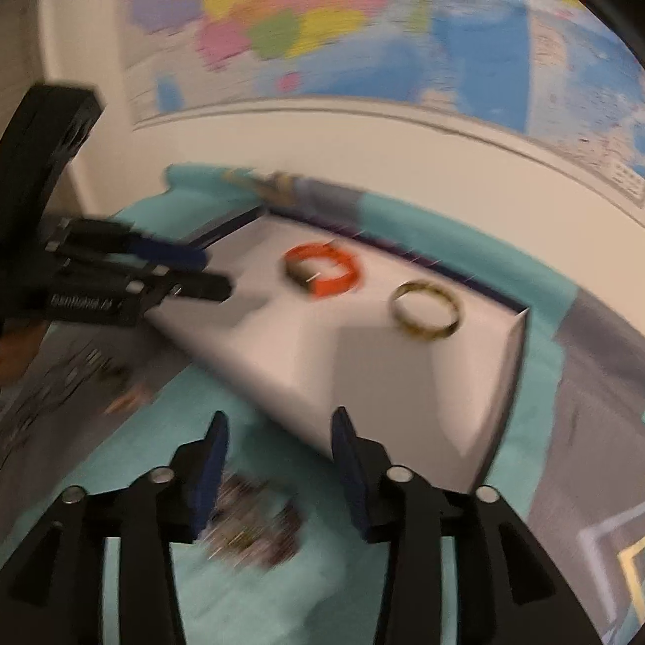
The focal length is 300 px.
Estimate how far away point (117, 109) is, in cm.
54.8
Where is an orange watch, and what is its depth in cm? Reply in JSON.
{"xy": [321, 288], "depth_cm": 24.3}
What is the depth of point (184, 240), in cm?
35.1
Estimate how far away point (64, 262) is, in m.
0.105
